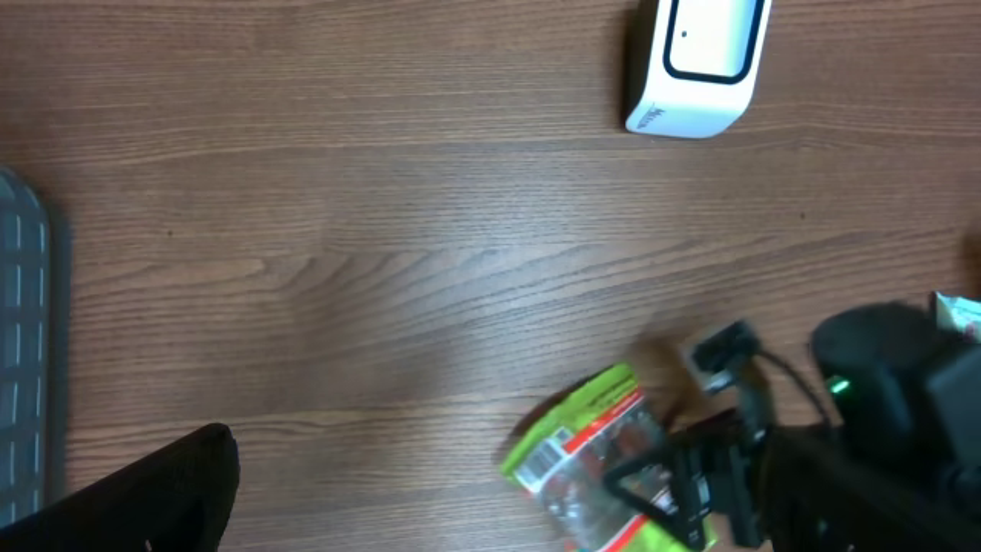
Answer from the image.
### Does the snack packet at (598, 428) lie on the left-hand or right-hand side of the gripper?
Right

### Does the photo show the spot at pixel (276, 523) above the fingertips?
No

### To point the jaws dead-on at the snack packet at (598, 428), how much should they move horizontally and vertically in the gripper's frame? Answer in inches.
3.1 in right and 7.7 in down

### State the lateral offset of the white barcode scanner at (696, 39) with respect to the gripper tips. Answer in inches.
6.1 in right

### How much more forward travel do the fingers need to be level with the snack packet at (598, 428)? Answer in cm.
Approx. 21.7 cm

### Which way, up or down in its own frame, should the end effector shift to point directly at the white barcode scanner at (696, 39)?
Up

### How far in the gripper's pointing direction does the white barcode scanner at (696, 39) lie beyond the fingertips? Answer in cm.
Approx. 34.7 cm

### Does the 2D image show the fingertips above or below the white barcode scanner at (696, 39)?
Below

